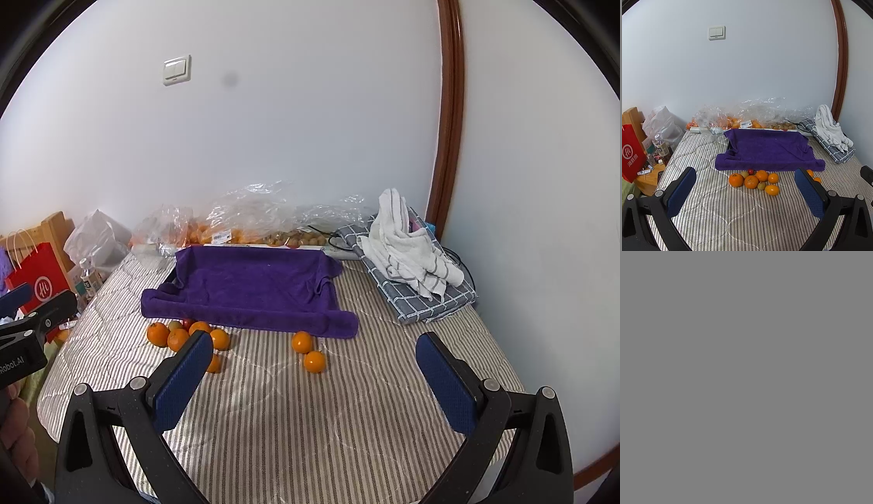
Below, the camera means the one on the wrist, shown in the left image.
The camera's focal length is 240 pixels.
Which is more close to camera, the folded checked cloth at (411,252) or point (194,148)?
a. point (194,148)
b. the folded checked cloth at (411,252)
b
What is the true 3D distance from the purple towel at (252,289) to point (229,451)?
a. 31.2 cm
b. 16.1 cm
a
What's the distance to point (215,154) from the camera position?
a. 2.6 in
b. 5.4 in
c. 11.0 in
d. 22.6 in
d
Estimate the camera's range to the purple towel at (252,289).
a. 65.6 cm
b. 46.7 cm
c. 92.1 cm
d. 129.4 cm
b
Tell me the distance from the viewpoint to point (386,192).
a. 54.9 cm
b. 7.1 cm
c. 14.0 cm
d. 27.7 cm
a
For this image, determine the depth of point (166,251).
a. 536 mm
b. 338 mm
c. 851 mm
a
